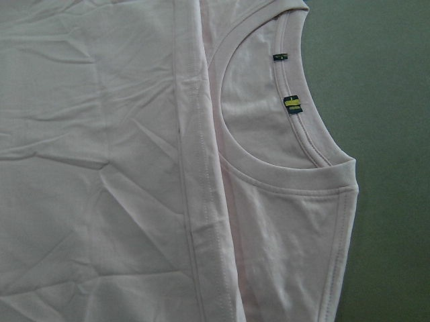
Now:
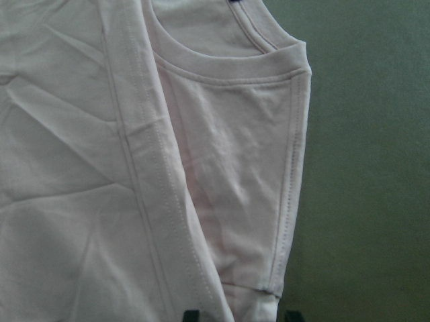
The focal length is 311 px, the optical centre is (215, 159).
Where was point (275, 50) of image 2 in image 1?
[327, 165]
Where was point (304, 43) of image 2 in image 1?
[354, 160]
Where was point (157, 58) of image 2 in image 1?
[222, 160]
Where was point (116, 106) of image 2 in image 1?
[185, 201]
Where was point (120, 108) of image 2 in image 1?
[188, 203]
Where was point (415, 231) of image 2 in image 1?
out of view
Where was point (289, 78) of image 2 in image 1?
[337, 194]
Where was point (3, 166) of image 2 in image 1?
[93, 242]
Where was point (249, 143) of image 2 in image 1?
[296, 252]
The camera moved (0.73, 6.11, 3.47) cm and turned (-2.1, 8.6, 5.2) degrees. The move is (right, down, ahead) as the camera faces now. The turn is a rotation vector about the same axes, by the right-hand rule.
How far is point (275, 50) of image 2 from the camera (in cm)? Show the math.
Match in image 1: (327, 165)
Lens distortion: small
Corrected for the turn = (327, 165) rotated by (2.1, -8.6, -5.2) degrees = (276, 146)
Disparity in y = 146 - 50 = 96 px
Pixels from centre = 146 - 159 = -13 px
Depth = (focal length * move down - pixels from centre * move ahead) / disparity = (311 * 6.11 - (-13) * 3.47) / 96 = (1900.21 - (-45.11)) / 96 = 1945.32 / 96 = 20.3 cm
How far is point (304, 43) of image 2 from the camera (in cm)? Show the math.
Match in image 1: (354, 160)
Lens distortion: small
Corrected for the turn = (354, 160) rotated by (2.1, -8.6, -5.2) degrees = (300, 139)
Disparity in y = 139 - 43 = 96 px
Pixels from centre = 139 - 159 = -20 px
Depth = (focal length * move down - pixels from centre * move ahead) / disparity = (311 * 6.11 - (-20) * 3.47) / 96 = (1900.21 - (-69.4)) / 96 = 1969.61 / 96 = 20.5 cm
